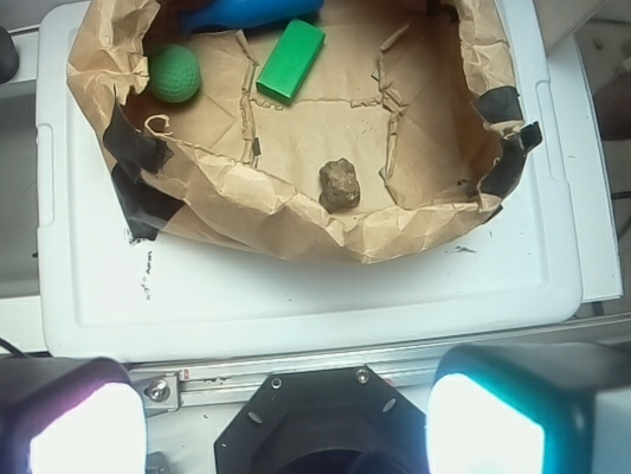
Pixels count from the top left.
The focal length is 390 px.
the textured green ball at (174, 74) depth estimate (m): 0.28
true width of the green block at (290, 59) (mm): 31
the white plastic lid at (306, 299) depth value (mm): 289
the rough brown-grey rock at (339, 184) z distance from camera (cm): 27
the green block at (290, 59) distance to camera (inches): 12
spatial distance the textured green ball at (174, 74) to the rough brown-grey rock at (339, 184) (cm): 14
